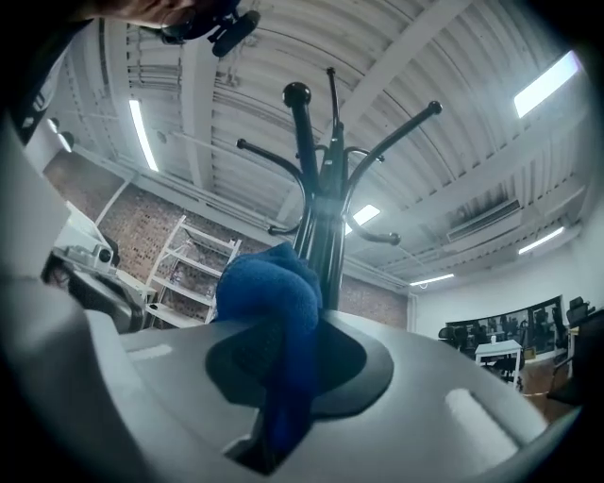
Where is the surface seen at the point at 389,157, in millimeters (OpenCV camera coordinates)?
(999, -975, 1413)

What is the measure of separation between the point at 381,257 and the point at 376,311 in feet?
5.051

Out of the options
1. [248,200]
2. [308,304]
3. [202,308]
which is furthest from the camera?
[248,200]

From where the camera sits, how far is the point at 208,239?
1.850 metres

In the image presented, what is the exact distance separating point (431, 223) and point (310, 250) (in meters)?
2.939

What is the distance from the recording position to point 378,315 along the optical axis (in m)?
3.448

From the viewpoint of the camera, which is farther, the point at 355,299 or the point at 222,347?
the point at 355,299

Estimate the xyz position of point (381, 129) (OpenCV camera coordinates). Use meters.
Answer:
(0.812, -1.160, 1.183)

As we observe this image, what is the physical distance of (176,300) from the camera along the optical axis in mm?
1774

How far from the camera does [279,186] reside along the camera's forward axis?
2.247 meters

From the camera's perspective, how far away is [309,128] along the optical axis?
96 millimetres

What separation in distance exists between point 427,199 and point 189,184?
3862 mm

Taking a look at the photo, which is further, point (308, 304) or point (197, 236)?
point (197, 236)

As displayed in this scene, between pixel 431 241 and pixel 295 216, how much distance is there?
9.492ft

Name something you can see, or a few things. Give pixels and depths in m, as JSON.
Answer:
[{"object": "pole", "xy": [324, 222], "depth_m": 0.147}, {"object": "cloth", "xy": [272, 307], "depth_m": 0.079}]

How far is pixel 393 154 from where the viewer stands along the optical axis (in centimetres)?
137.0

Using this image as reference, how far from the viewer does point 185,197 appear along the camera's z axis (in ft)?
7.729

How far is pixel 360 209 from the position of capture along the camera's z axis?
59.25 inches
